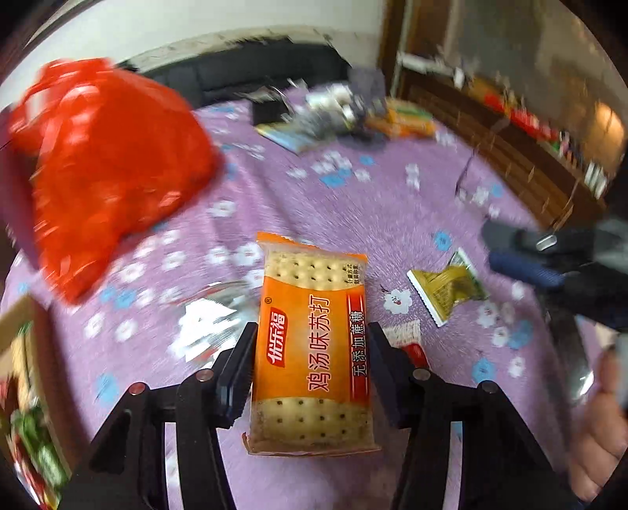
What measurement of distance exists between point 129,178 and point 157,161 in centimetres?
3.3

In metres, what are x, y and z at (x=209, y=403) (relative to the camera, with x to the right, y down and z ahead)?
(-0.034, 0.046, 0.064)

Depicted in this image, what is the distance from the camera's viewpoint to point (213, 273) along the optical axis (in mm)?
187

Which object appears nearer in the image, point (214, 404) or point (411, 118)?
point (214, 404)

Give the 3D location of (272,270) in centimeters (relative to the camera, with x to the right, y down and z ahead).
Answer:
(-2.1, 0.3, 12.2)

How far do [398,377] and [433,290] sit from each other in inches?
4.78

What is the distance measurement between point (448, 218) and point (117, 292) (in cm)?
35.4

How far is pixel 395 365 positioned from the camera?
0.269 ft

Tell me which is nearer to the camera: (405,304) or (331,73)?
(405,304)

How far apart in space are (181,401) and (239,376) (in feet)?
0.080

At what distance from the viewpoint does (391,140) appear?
353 mm

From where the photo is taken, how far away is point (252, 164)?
0.856ft

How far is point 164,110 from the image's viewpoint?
0.561 ft

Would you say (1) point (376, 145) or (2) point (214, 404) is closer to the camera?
(2) point (214, 404)

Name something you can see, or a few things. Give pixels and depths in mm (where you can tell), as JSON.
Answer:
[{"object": "green-yellow snack packet", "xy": [448, 290], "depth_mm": 169}, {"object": "orange cracker packet", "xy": [312, 345], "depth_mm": 103}, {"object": "purple flowered tablecloth", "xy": [353, 204], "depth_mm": 244}, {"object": "cardboard box", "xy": [24, 392]}, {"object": "red plastic bag", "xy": [102, 165]}, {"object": "silver foil wrapper", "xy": [208, 314], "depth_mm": 148}]

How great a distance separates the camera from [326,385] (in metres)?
0.094

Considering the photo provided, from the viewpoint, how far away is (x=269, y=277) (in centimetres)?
11.9

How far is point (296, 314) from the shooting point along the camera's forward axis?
4.35 inches
